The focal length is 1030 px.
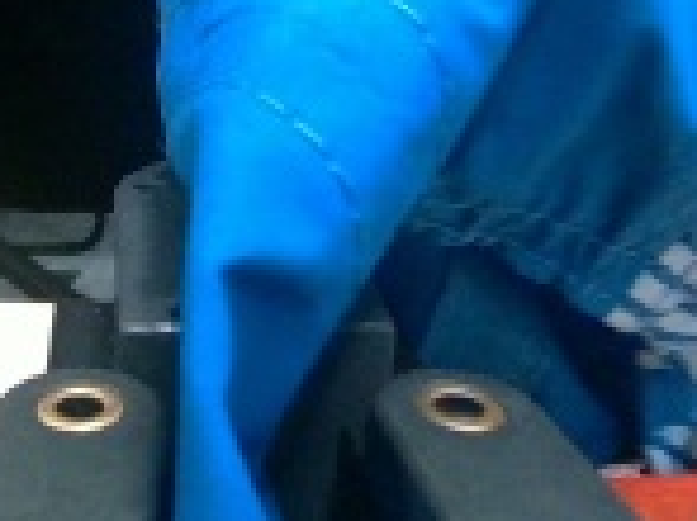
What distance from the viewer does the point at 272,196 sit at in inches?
2.86

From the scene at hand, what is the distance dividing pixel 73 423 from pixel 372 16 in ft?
0.121

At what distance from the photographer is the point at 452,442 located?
75 mm

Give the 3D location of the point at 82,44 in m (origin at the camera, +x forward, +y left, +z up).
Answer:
(1.412, 0.374, 0.306)

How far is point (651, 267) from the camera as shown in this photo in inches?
4.41

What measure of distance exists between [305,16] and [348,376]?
29mm

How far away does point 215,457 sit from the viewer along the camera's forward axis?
0.069 metres

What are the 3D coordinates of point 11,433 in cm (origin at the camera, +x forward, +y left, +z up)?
(7.0, 2.3, -1.2)

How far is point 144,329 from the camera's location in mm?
84

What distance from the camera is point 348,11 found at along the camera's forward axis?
7.7cm

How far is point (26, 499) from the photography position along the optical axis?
6.4 cm

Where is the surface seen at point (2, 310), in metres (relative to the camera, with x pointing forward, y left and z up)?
(0.597, 0.207, -0.031)

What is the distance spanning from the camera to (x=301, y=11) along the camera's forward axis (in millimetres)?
76

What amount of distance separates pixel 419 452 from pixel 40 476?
0.026 m

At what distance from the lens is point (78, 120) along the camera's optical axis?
1.511 metres

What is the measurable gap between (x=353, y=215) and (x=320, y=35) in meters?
0.013
